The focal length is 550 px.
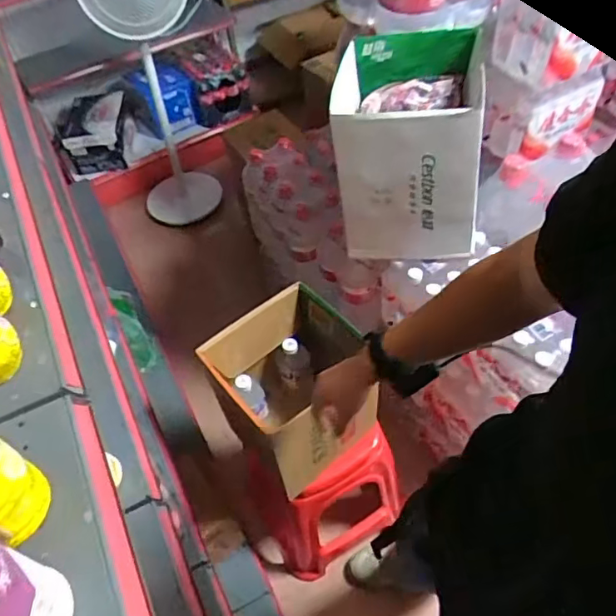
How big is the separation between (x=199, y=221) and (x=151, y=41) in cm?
75.3

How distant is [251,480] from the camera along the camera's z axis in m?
1.409

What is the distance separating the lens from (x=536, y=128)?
129.8cm

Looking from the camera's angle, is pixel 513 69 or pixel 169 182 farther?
pixel 169 182

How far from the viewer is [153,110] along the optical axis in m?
2.314

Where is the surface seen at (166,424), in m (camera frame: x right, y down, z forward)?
(-0.400, 0.329, 1.556)

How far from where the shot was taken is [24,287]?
0.647m

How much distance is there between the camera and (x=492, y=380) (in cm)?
116.6

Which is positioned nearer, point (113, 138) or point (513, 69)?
point (513, 69)

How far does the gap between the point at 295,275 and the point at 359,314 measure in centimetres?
29.0

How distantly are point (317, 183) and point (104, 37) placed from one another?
0.890m

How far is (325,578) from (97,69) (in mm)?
1927

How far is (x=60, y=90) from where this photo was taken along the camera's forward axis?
218.6cm

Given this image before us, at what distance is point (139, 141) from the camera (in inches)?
94.63

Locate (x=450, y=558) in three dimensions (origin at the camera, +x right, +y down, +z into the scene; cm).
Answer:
(15.6, 27.4, 60.1)

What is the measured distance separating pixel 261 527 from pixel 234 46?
2.053 meters

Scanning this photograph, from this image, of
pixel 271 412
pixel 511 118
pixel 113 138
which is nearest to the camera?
pixel 271 412

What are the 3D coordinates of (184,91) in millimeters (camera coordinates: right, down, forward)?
(-514, -902, 2282)

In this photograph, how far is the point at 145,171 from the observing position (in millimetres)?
2185

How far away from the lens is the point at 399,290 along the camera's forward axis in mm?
1244

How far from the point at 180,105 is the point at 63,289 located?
62.70 inches

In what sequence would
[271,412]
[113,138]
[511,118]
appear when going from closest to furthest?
[271,412] → [511,118] → [113,138]
